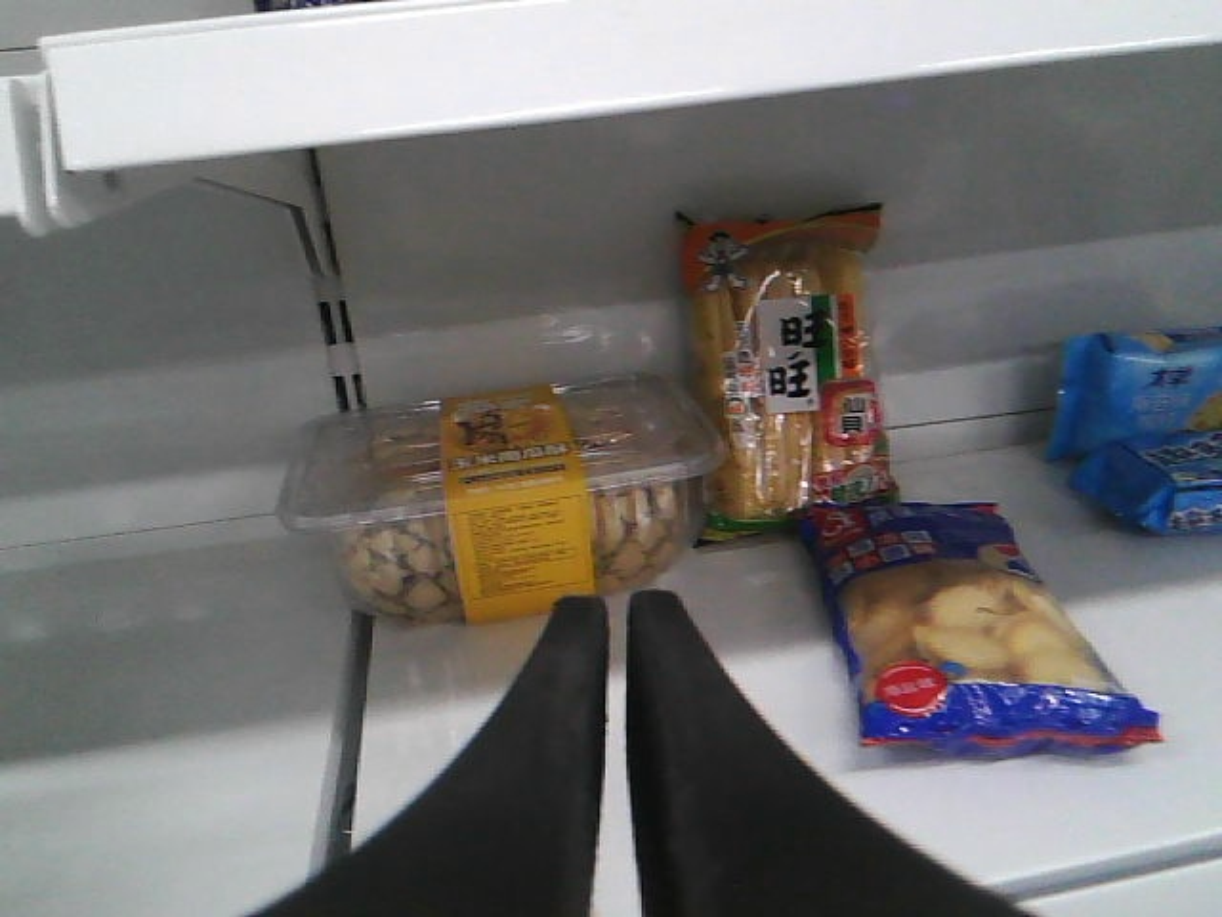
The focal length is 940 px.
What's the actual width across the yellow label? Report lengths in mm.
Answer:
Approximately 72 mm
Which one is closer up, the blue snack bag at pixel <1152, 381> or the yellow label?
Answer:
The yellow label
